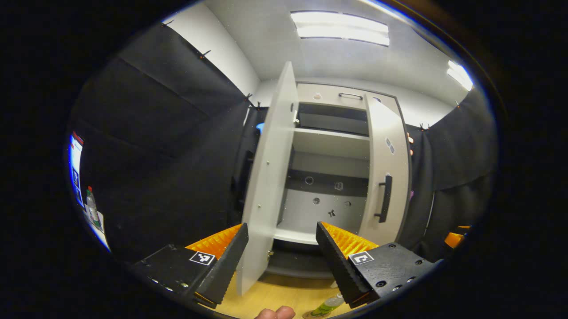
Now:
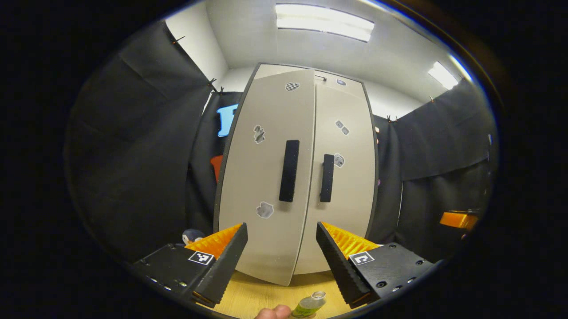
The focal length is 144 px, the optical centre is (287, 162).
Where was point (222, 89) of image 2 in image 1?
[258, 104]
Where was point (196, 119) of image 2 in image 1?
[237, 135]
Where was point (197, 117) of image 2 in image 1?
[238, 133]
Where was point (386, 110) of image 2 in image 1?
[418, 118]
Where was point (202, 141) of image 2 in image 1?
[243, 156]
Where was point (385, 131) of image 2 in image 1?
[419, 140]
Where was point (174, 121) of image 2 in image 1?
[215, 138]
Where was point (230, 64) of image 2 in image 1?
[261, 77]
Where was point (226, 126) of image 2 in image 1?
hidden
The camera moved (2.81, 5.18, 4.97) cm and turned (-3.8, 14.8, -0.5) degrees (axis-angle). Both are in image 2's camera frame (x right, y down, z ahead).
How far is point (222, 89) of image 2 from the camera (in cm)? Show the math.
In image 1: (258, 104)
Lens distortion: too large to triangulate
Estimated depth ≈ 115.6 cm
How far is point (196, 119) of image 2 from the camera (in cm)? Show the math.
In image 1: (237, 135)
Lens distortion: too large to triangulate
Estimated depth ≈ 93.4 cm
